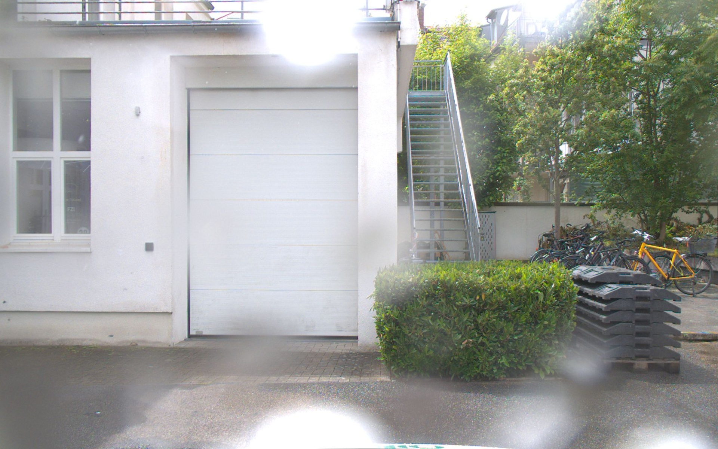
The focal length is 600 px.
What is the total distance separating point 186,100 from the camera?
8463mm

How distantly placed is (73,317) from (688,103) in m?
13.1

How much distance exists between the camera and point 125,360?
7695 millimetres

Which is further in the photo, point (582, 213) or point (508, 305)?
point (582, 213)

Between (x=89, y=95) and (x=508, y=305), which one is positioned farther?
(x=89, y=95)

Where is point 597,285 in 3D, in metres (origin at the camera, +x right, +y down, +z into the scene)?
(2.57, 0.68, 6.67)

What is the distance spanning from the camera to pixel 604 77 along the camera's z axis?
51.8ft

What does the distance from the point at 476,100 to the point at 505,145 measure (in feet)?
5.32

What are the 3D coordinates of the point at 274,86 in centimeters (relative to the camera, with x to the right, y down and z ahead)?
(-127, -179, 845)

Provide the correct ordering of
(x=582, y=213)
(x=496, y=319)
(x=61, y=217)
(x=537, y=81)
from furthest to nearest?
(x=582, y=213) → (x=537, y=81) → (x=61, y=217) → (x=496, y=319)

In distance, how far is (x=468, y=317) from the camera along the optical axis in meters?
5.76

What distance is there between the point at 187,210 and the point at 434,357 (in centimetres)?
437

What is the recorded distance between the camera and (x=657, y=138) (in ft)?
52.5

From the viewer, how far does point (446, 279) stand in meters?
5.72

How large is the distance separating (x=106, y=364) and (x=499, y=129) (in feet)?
49.9

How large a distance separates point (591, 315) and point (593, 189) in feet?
35.0

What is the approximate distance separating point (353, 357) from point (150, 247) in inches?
119

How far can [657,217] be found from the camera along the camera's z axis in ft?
52.8

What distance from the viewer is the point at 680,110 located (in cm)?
1365

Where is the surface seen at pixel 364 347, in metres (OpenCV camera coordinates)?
(-0.01, 1.55, 7.79)

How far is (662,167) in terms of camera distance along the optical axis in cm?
1448

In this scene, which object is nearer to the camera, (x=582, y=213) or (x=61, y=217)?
(x=61, y=217)

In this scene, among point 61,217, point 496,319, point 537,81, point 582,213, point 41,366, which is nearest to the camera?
point 496,319
